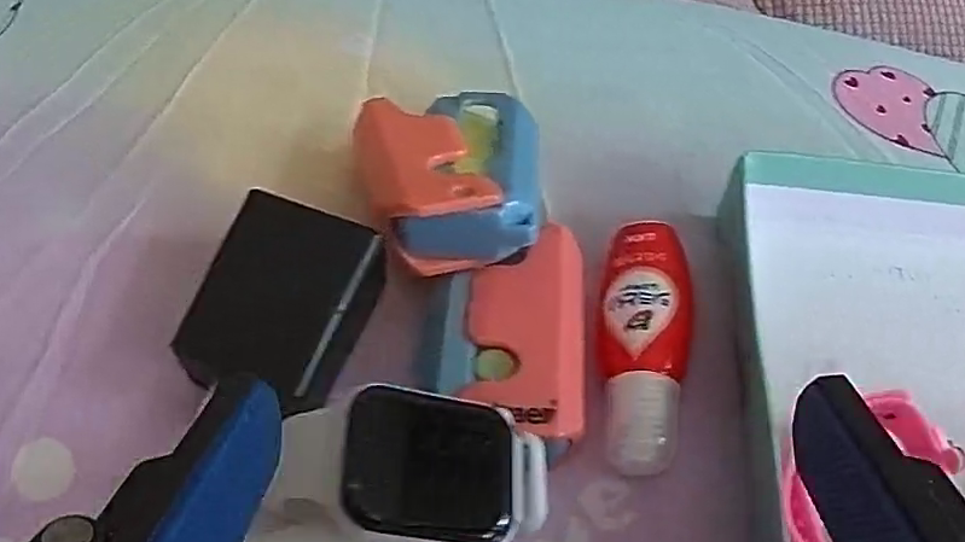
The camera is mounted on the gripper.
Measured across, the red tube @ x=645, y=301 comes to 25 mm.
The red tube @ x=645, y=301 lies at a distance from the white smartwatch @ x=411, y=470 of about 87 mm.
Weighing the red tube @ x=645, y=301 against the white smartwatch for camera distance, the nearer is the white smartwatch.
